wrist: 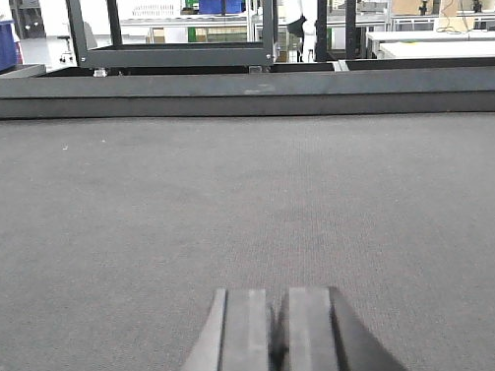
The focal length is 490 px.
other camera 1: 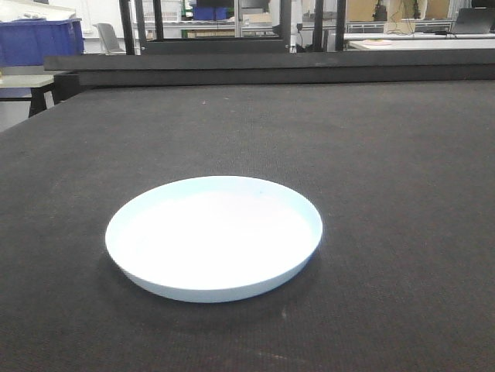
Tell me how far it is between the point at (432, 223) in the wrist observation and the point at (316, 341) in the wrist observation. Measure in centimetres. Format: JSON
{"result_cm": 45.3}

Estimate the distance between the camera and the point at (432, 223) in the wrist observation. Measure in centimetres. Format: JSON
{"result_cm": 50.7}

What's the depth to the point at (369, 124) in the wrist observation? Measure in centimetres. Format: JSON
{"result_cm": 87.5}

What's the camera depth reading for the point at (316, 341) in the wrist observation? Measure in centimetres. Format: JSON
{"result_cm": 9.2}

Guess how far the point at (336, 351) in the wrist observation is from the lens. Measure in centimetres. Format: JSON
{"result_cm": 8.9}

